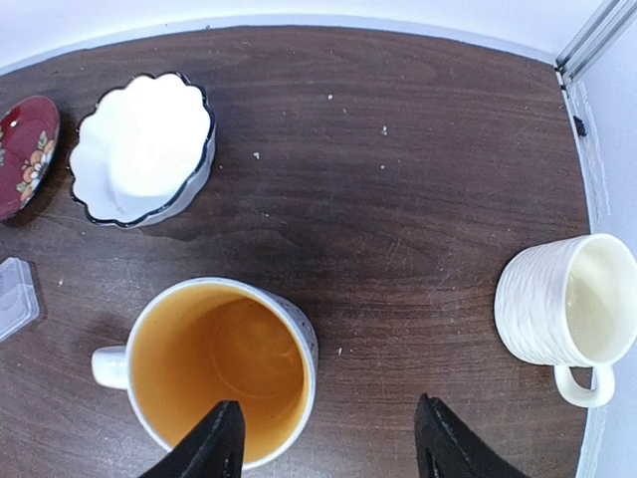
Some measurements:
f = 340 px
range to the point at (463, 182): 27.5 cm
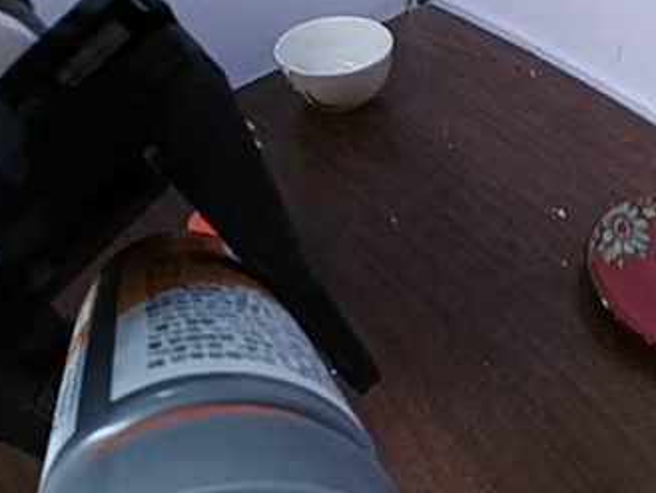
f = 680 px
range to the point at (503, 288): 50.0 cm
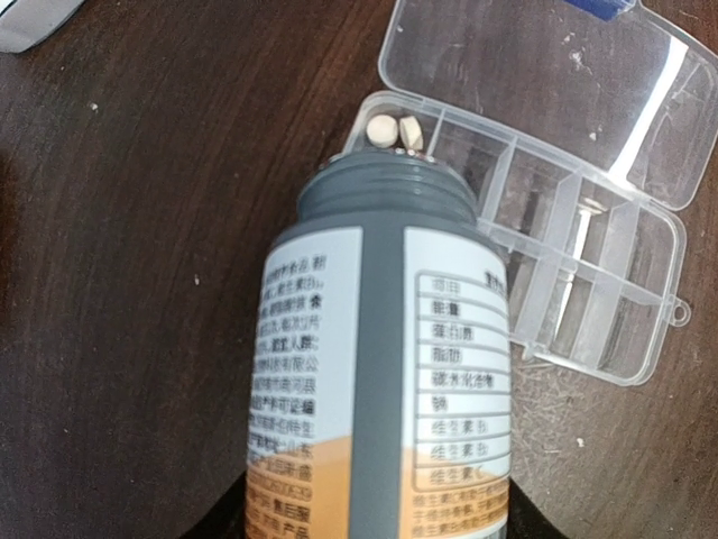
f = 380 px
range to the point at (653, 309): 12.2 cm
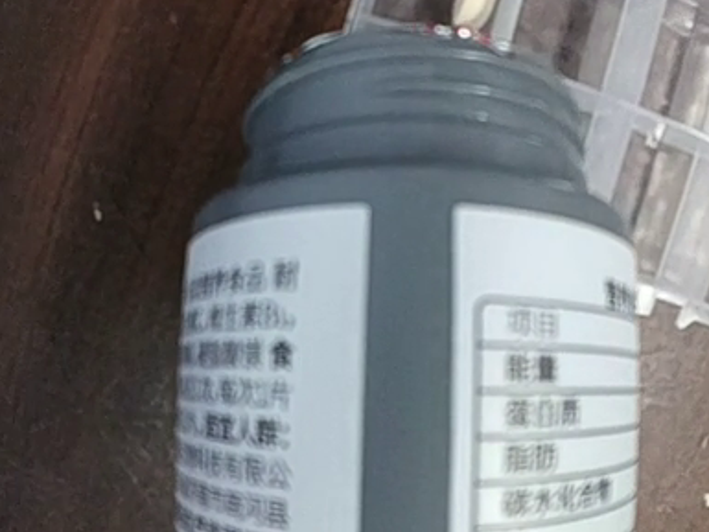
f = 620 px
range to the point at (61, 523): 13.9 cm
